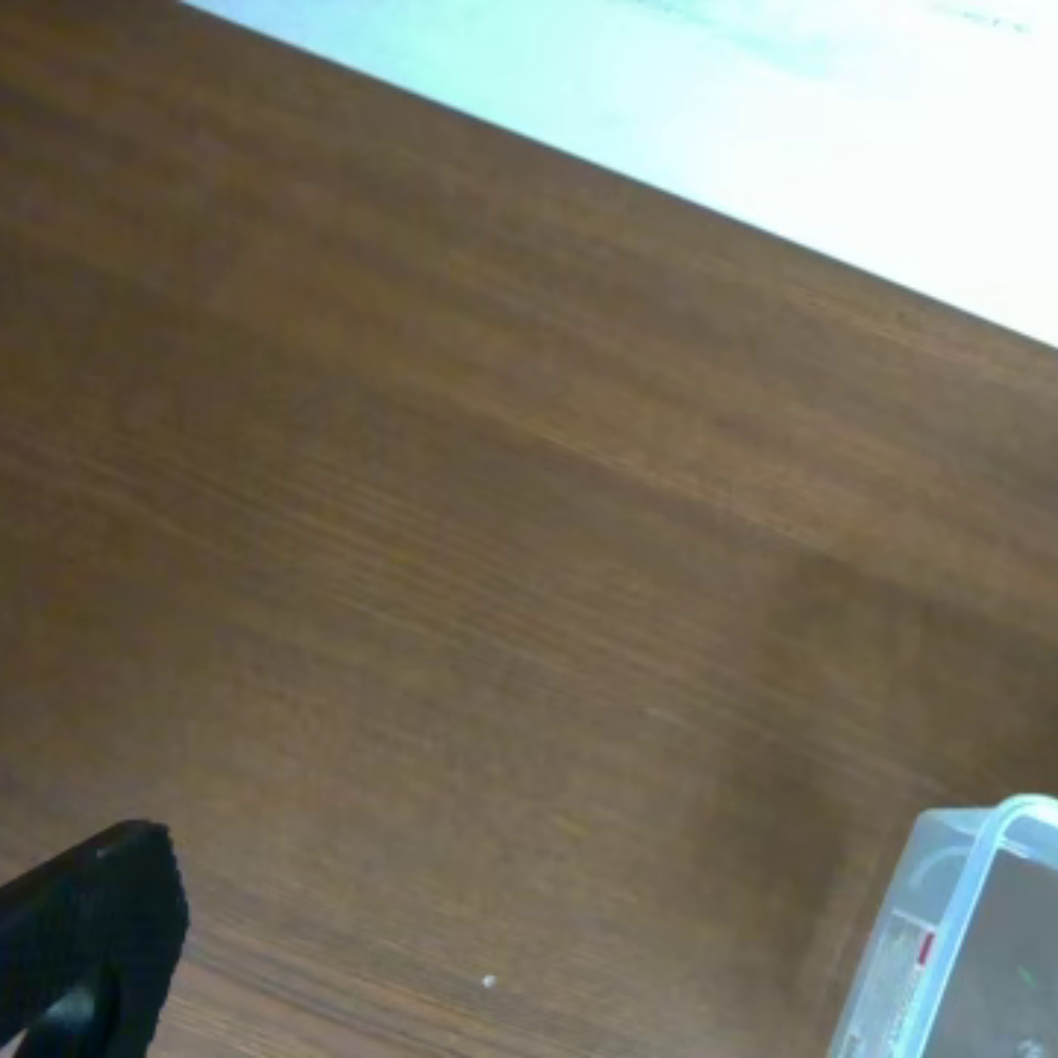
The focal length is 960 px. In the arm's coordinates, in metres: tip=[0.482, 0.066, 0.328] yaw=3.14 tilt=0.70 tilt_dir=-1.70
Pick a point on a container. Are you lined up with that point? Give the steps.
Container: at (962, 912)
Spot straight below the gripper: (554, 787)
Gap right in the image ≈ 0.139 m
Gap up in the image ≈ -0.040 m
Image right, in the arm's axes = (cos(yaw), sin(yaw)) = (cos(3.14), sin(3.14)) = (-1.000, 0.002)
Image up, in the arm's axes = (-sin(yaw), cos(yaw)) = (-0.002, -1.000)
Move = gap right * image right + gap up * image up = 0.139 * (-1.000, 0.002) + (-0.040) * (-0.002, -1.000) = (-0.139, 0.040) m
Target = tip + move = (0.482, 0.066) + (-0.139, 0.040) = (0.343, 0.106) m
Length of the move = sqrt((-0.139)^2 + 0.040^2) = 0.145 m
Lined up (within 0.02 m)? 0.145 >= 0.02, so no
